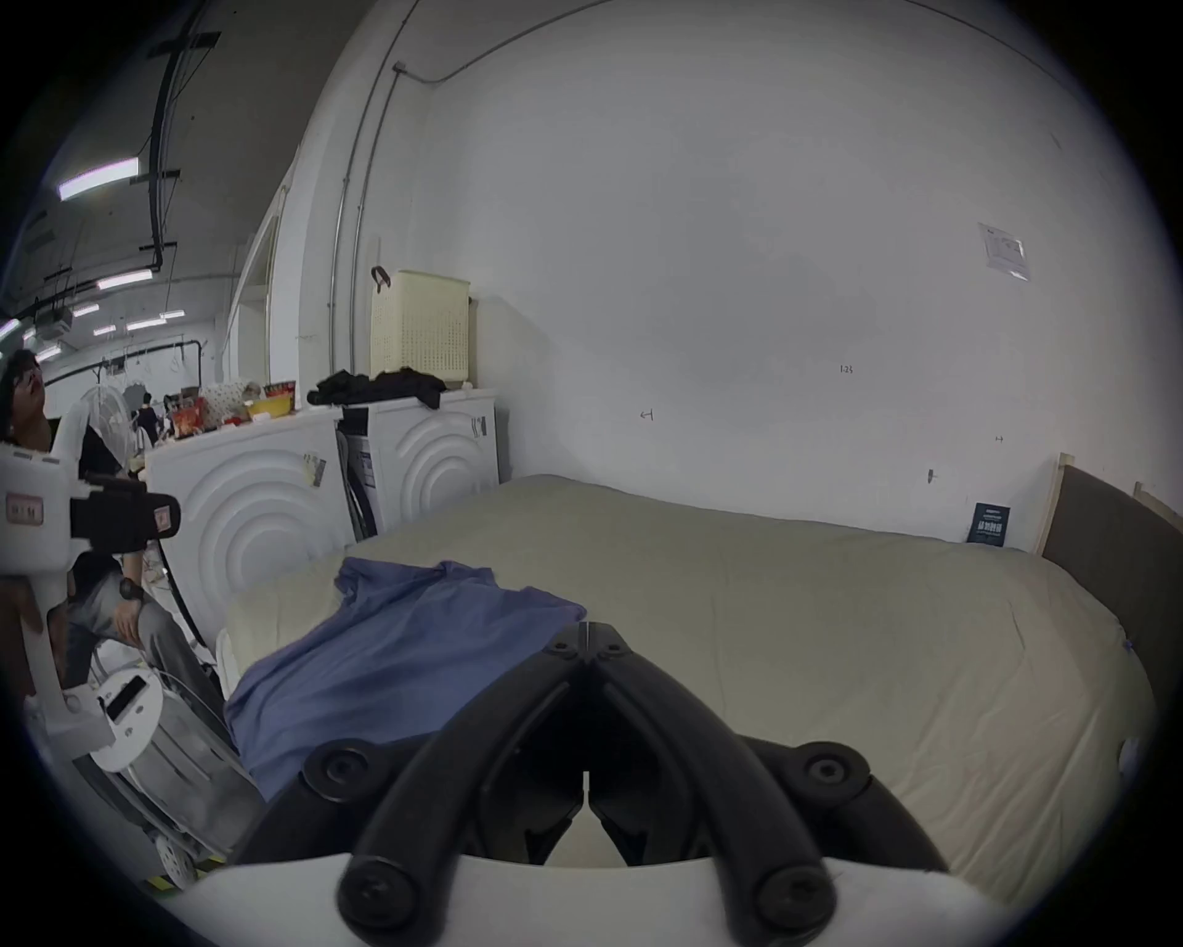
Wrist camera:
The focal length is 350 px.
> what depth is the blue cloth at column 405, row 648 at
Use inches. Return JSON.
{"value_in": 17.2}
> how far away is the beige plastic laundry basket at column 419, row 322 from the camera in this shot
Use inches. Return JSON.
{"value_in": 45.4}
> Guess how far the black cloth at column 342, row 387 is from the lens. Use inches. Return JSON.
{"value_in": 39.2}
